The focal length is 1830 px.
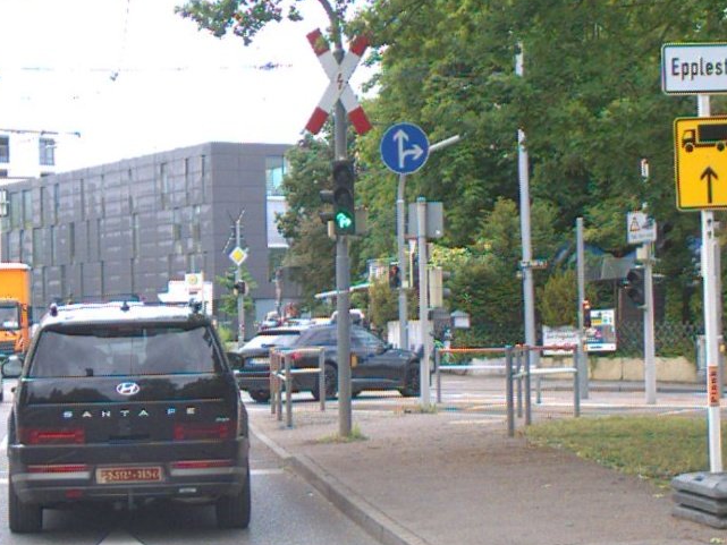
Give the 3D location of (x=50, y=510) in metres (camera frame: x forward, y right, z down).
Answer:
(13.82, -2.39, 1.74)

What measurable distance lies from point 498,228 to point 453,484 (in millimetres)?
36195

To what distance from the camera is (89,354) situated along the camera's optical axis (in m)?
15.0

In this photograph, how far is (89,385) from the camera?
12.9m

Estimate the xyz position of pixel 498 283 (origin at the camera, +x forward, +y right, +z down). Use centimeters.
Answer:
(5112, 368, 29)

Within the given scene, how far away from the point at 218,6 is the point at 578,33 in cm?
482

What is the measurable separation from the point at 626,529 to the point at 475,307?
38935 mm

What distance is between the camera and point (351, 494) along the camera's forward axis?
15243 millimetres

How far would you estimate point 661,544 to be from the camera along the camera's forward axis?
37.6 feet

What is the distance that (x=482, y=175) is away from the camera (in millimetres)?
57701

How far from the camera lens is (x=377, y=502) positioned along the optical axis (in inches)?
572

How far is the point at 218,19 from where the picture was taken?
798 inches

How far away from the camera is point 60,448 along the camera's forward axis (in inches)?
509

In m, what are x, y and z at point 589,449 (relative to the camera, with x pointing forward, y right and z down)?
(17.81, 2.14, 1.62)

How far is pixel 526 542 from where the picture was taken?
11.9 metres

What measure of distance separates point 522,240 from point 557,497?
37.0 metres
